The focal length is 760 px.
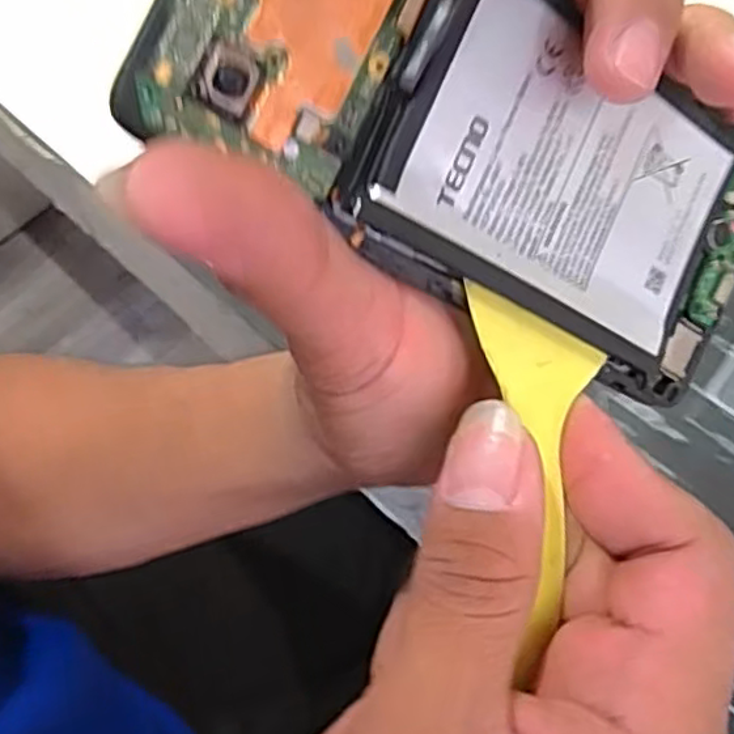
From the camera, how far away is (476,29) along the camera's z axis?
0.144 m

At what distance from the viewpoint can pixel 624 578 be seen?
0.166m

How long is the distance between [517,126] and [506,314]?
41 mm

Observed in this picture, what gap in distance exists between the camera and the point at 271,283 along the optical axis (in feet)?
0.402

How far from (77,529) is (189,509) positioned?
0.052 m

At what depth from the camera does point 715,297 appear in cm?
20.1

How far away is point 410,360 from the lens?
6.25 inches

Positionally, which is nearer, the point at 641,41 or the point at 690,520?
the point at 641,41

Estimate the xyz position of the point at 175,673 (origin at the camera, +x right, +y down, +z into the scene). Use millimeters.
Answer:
(-114, 177, 485)

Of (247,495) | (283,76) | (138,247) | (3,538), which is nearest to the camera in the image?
(283,76)

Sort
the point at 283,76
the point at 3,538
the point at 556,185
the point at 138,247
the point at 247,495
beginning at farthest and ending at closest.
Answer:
the point at 138,247
the point at 3,538
the point at 247,495
the point at 556,185
the point at 283,76

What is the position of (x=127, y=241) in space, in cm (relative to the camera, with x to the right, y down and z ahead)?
(-17.9, -9.6, 56.0)

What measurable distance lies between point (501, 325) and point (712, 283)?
0.226ft

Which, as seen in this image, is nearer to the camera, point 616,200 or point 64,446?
point 616,200

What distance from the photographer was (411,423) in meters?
0.173

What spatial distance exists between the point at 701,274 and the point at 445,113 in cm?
9.1

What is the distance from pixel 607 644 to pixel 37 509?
0.215m

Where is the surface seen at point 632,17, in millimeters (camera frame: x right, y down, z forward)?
(52, -68, 142)

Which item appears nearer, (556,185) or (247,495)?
(556,185)

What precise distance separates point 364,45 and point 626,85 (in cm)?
5.3

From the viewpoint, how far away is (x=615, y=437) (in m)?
0.174

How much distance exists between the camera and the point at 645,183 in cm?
17.5

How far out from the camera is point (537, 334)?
175 millimetres
